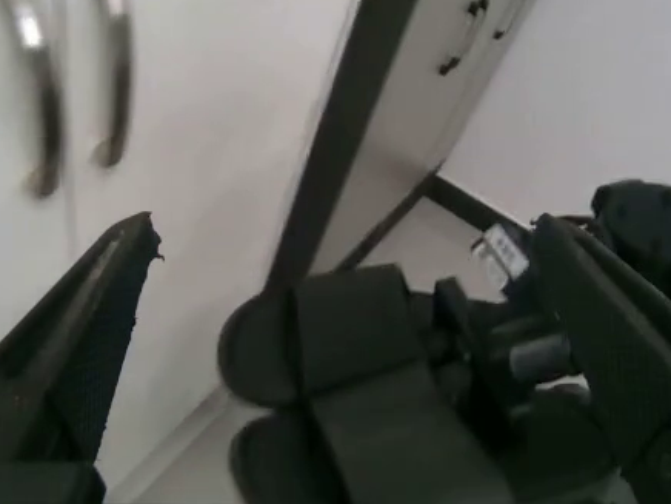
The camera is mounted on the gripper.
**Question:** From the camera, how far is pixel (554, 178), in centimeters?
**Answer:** around 114.4 centimeters

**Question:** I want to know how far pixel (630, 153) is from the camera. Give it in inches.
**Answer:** around 41.4 inches

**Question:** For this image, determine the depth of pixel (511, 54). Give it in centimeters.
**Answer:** around 104.7 centimeters

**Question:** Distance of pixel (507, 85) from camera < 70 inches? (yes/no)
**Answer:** yes

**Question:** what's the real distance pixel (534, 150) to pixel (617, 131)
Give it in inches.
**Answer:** around 6.3 inches

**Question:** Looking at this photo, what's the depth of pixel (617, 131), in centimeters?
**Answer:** around 104.0 centimeters

